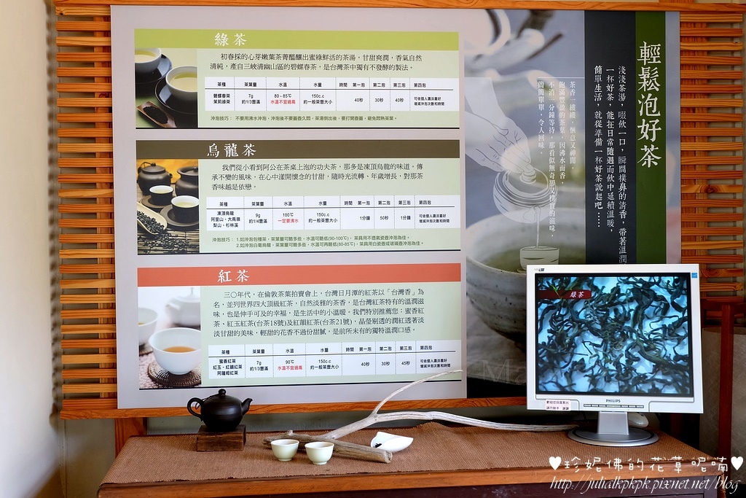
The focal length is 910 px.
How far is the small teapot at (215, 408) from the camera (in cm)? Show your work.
Edges: (186, 408), (249, 408)
Physical size ≈ 14.6 cm
Apparent size = 249 − 186 = 63 px
Distance = focal length × physical size / apparent size = 910 × 14.6 / 63 = 210.9 cm
